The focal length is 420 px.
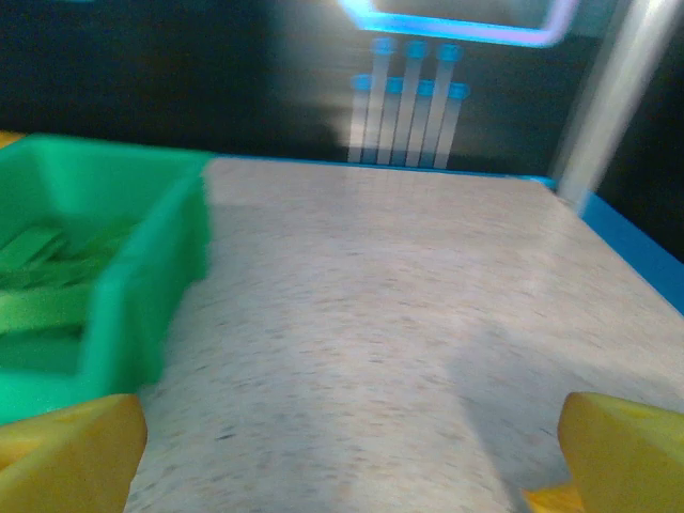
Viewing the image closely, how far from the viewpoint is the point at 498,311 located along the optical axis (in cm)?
29.3

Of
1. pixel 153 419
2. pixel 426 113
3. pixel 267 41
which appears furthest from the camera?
pixel 426 113

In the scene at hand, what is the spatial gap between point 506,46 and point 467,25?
0.051 meters

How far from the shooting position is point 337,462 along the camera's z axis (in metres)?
0.191

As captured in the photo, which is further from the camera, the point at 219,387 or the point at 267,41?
the point at 267,41

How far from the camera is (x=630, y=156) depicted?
469 millimetres

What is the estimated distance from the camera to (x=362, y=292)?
0.973ft

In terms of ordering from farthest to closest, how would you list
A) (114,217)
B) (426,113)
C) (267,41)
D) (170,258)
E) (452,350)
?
1. (426,113)
2. (267,41)
3. (114,217)
4. (452,350)
5. (170,258)

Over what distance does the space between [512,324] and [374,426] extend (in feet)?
0.428

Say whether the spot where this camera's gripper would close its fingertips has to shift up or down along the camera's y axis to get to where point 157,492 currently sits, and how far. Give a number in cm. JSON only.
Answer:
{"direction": "down", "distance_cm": 6.2}

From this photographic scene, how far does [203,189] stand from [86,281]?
0.086 m

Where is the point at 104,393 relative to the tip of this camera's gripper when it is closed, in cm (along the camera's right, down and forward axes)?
(-9.4, 1.7, 6.8)

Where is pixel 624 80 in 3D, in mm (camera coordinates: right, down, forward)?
(308, -197, 453)

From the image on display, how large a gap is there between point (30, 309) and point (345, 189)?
0.994 ft

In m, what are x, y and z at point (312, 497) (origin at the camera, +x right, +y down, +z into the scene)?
(-0.013, 0.101, 0.177)

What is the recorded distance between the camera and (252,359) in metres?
0.237

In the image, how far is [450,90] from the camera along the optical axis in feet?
1.586

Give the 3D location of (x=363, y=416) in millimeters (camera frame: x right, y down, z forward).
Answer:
(10, 79, 213)

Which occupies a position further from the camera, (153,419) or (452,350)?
(452,350)

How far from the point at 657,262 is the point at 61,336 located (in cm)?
50.0

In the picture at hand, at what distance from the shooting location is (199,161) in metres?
0.265

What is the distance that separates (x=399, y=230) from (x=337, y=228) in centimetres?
5.6

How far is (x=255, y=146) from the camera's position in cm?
50.9

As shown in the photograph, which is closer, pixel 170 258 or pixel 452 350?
pixel 170 258

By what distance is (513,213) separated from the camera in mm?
428

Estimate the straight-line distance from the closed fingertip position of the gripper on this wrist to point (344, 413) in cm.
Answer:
12.8

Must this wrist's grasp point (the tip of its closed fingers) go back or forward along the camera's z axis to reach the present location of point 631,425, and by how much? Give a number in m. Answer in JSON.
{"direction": "back", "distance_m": 0.021}
